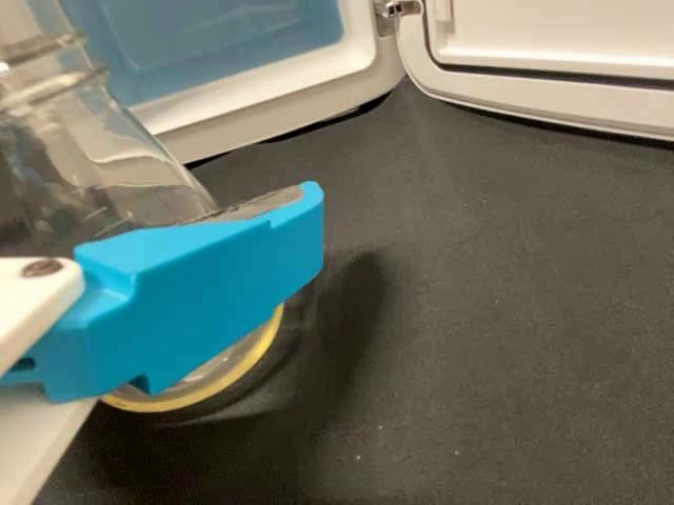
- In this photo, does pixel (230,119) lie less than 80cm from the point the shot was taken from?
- yes
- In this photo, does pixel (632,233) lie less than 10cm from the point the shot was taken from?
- no
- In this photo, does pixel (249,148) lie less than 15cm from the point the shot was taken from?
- no
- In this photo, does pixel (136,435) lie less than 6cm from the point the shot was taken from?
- no
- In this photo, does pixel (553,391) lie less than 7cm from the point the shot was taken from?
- no
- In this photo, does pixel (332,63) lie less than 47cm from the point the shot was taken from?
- yes
